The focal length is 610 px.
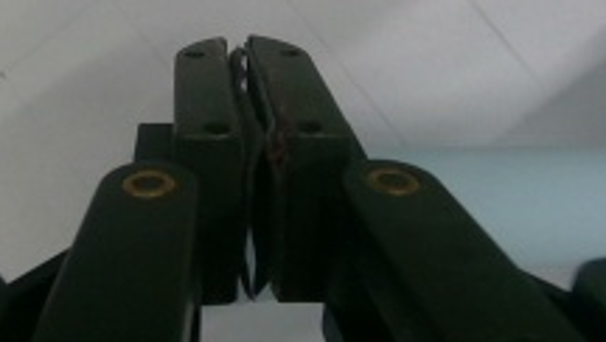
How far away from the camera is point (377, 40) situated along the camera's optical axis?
137 mm

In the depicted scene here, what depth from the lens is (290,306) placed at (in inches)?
5.38

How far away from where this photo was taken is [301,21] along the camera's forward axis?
134 mm

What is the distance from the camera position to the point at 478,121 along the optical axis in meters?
0.140

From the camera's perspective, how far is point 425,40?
0.453ft

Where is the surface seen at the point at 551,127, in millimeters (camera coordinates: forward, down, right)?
(142, -10, 53)

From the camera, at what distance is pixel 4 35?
126 millimetres

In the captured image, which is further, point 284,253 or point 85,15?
point 85,15

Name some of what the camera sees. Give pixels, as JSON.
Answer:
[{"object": "pale blue handle", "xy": [593, 200]}]

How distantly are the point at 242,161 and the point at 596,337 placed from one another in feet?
0.142

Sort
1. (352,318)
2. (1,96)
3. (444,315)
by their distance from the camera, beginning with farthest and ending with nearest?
(1,96)
(352,318)
(444,315)

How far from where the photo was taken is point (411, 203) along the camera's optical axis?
0.075m

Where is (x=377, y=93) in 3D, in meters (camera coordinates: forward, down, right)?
(0.137, -0.017, 0.016)

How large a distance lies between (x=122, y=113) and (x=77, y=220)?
0.084 ft

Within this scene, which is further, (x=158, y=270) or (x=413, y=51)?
(x=413, y=51)

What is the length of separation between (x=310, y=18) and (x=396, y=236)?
0.256ft

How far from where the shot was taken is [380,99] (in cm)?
13.7

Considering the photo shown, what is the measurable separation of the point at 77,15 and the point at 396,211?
0.297 feet
